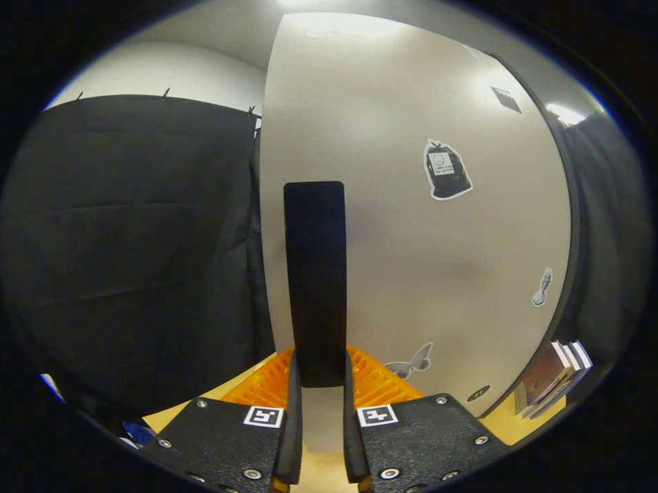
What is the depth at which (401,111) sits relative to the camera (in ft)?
0.454

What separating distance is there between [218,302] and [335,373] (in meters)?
1.125

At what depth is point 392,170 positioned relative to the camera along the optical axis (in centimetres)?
14.2

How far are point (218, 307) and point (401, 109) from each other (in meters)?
1.204

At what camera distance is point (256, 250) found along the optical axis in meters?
1.188

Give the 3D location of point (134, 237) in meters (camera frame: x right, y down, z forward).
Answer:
(-0.742, -0.052, 0.622)

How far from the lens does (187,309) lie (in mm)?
831

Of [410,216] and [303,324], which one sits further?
[410,216]

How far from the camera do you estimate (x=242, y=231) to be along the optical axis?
117.3 centimetres

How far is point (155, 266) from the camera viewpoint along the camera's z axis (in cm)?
70.7

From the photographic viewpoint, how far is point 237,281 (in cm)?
114.7

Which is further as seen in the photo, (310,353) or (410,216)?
(410,216)

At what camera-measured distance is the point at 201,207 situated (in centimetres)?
95.7

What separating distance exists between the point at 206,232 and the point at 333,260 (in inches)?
42.56

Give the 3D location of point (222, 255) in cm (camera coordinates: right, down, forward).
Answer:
(-55.9, 5.1, 108.8)

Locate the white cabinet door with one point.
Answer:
[429,261]

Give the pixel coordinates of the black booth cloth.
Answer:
(127, 253)

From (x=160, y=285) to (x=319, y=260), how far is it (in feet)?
3.068

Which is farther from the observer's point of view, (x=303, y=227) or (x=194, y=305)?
(x=194, y=305)
